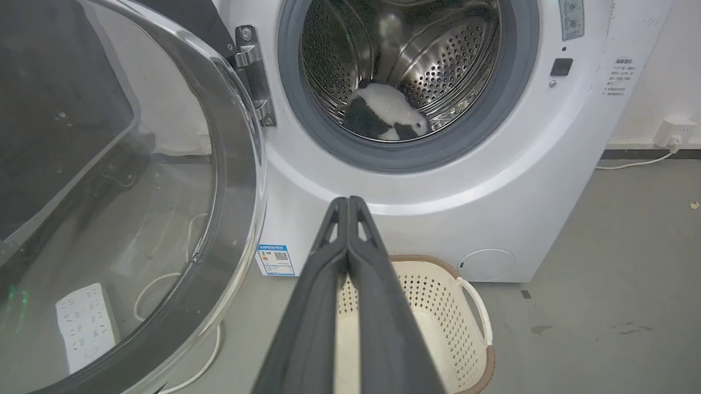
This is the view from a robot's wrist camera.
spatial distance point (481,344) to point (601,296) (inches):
15.9
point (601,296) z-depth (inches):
23.6
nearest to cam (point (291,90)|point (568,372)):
point (291,90)
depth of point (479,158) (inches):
17.3
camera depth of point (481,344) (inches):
16.2
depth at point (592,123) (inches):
14.5
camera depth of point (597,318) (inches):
22.2
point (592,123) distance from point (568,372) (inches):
17.5
